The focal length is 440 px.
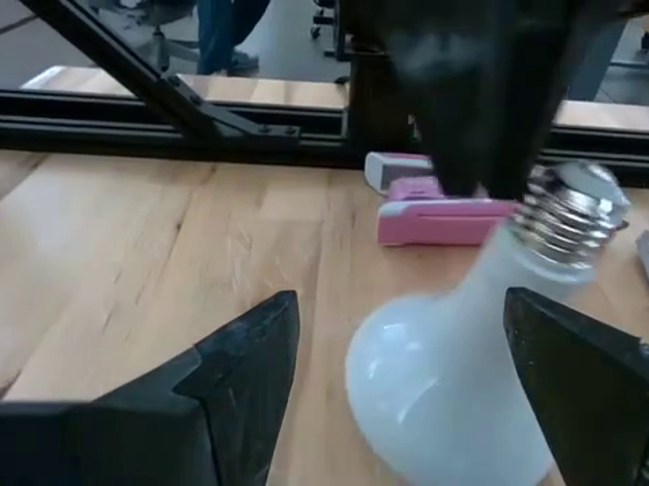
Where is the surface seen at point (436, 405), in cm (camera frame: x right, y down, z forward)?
(4.2, 6.1, 15.9)

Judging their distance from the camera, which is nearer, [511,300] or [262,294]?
[511,300]

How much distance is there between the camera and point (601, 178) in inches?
4.77

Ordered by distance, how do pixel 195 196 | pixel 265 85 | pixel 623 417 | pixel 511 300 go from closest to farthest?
pixel 623 417
pixel 511 300
pixel 195 196
pixel 265 85

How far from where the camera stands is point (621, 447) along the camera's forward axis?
0.06 m

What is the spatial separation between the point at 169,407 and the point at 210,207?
271 mm

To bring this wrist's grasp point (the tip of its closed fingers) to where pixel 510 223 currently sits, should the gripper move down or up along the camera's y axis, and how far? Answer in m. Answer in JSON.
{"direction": "up", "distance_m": 0.025}

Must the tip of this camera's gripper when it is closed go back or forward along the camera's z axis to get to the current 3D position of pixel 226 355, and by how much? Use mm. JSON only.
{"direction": "back", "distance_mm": 34}

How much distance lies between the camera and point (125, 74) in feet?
1.05

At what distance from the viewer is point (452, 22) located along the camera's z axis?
0.11 meters

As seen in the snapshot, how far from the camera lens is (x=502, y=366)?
14.4 centimetres

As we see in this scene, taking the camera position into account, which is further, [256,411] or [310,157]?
[310,157]

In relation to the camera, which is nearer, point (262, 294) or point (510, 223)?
point (510, 223)

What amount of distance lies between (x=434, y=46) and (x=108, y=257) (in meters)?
0.23

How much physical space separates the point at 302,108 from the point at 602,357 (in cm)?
37.4

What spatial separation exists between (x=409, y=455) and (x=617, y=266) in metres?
0.21

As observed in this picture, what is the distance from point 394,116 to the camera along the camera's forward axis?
339 millimetres

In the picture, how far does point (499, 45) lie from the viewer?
10.6 centimetres

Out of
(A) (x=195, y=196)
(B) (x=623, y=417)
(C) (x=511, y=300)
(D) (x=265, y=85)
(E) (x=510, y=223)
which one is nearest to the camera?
(B) (x=623, y=417)

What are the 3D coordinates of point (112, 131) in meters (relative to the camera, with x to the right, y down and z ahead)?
(-0.166, -0.088, 0.360)

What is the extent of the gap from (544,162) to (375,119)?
141 millimetres

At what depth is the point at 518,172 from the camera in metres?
0.13

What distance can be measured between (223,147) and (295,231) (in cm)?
10.7

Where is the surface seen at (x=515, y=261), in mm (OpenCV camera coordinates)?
(57, 5, 126)

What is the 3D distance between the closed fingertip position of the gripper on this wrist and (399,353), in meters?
0.07

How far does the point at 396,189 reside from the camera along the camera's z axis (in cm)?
29.5

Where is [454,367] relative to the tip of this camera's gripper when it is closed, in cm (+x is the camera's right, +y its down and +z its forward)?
(2.7, 2.6, 4.6)
